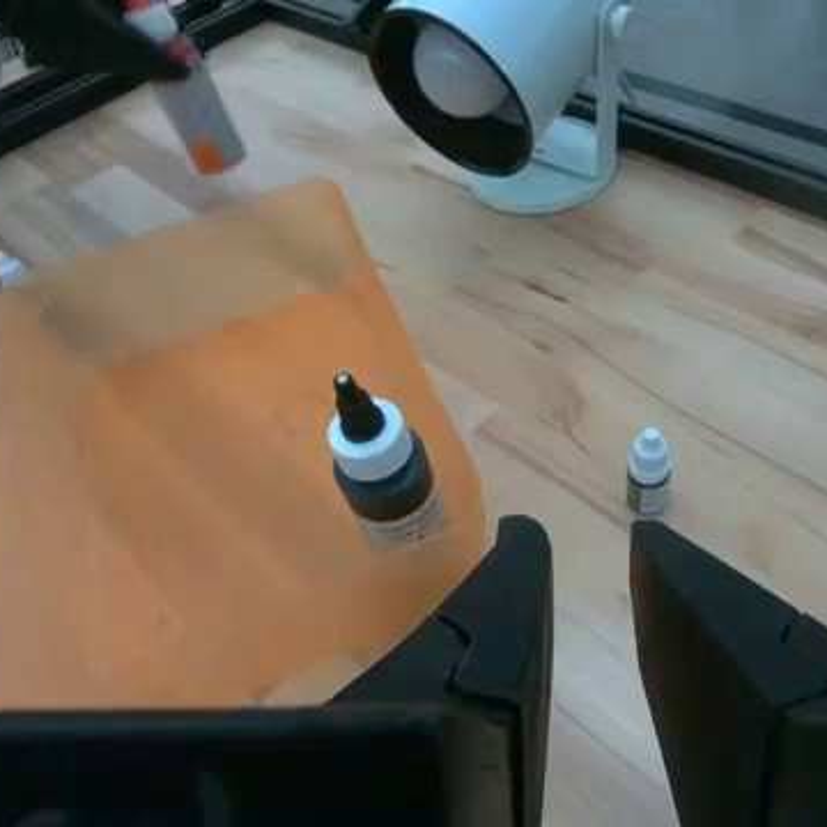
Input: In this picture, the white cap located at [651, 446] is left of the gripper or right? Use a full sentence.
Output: Relative to my fingers, the white cap located at [651, 446] is on my right.
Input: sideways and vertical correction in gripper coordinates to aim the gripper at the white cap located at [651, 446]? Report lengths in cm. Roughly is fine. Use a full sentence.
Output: Aligning the claw with the white cap located at [651, 446] in the tool frame takes 4 cm right and 6 cm down.
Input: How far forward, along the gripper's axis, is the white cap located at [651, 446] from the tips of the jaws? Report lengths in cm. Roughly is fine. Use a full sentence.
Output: Moving straight along its axis, the tool tip reaches the level of the white cap located at [651, 446] after 19 cm.
